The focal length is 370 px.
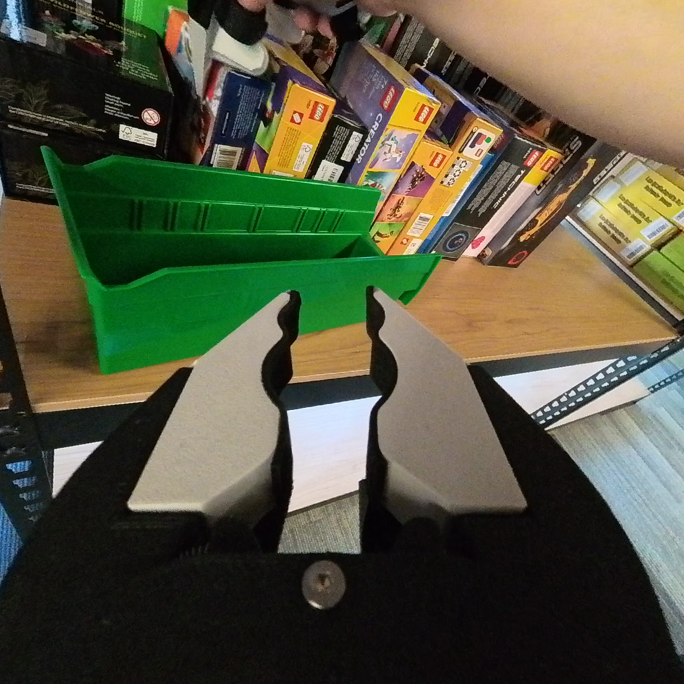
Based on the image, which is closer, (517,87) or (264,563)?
(264,563)

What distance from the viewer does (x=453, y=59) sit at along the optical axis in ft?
1.72

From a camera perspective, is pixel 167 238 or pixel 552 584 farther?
pixel 167 238

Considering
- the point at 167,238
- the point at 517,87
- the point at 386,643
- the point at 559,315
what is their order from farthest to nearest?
the point at 559,315 → the point at 167,238 → the point at 517,87 → the point at 386,643

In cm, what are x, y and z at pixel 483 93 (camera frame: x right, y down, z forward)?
(23.0, -40.8, 59.2)

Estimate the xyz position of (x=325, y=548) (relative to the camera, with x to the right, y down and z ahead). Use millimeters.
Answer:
(-41, 483, 890)

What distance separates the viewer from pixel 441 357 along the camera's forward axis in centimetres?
9.8

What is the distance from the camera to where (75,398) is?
224 mm

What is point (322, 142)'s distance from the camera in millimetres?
342

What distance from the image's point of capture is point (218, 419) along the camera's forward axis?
0.08 m

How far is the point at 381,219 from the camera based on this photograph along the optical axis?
16.82 inches

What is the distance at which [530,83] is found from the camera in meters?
0.18

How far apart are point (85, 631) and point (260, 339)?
0.225 ft

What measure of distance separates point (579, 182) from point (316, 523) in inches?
34.42

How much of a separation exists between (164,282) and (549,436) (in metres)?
0.18

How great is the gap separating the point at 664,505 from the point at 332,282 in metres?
2.03

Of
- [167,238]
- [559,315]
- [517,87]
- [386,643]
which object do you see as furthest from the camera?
[559,315]

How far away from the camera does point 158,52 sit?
1.031 feet

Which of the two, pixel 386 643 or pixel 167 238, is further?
pixel 167 238

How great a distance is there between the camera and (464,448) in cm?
7.5

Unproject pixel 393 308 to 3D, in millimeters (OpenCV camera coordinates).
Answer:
(16, -11, 118)

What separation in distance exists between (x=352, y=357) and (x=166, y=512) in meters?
0.29

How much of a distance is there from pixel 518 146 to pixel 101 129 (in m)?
0.44
